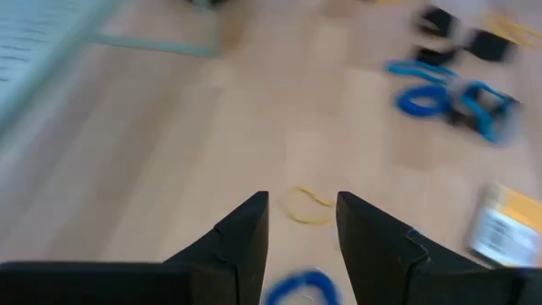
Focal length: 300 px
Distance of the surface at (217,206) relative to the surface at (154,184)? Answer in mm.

About 70 millimeters apart.

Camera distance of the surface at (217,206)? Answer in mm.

It's roughly 275 millimeters from the lens.

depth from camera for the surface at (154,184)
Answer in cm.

Looks like 29.2 centimeters.

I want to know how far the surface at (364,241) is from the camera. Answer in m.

Estimated at 0.079 meters.

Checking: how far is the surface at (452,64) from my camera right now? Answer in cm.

That's 35.6 centimeters.

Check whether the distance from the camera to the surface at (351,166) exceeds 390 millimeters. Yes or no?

no

